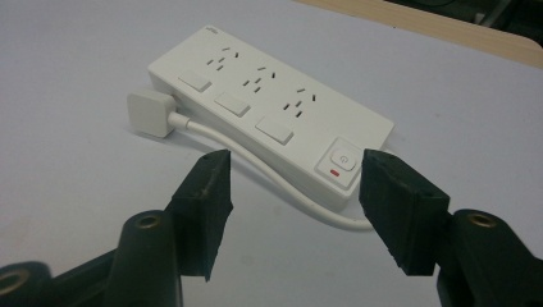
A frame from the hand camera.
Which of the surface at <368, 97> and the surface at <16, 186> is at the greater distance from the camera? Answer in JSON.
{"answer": "surface at <368, 97>"}
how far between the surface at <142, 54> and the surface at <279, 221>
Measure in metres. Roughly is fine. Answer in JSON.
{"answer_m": 0.23}
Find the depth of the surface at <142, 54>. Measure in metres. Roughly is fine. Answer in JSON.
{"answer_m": 0.30}
